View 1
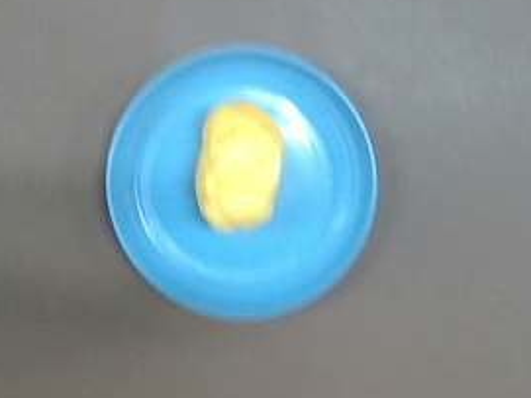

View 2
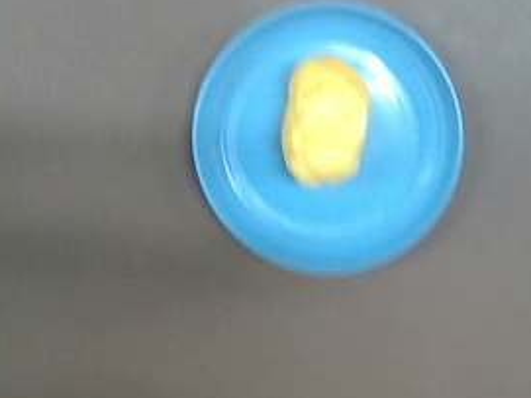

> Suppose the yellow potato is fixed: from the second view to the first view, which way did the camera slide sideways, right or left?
right
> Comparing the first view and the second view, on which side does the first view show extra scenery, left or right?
right
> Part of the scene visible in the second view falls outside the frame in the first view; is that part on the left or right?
left
